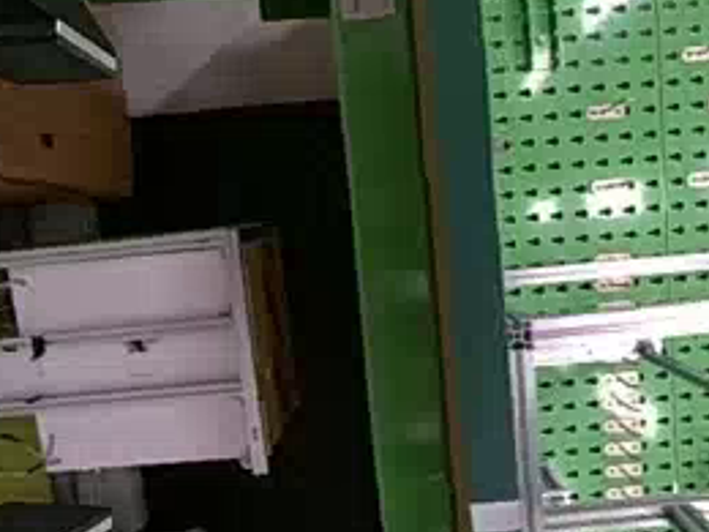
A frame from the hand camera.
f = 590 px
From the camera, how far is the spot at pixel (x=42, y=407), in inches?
~34.6 in
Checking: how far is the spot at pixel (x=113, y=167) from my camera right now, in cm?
~107.6 cm
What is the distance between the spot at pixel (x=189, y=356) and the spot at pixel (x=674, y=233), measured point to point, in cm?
~96.8 cm
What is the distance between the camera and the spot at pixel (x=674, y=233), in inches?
~46.0 in
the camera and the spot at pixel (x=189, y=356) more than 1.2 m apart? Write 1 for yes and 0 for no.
0
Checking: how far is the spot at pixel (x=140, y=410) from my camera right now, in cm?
~88.6 cm
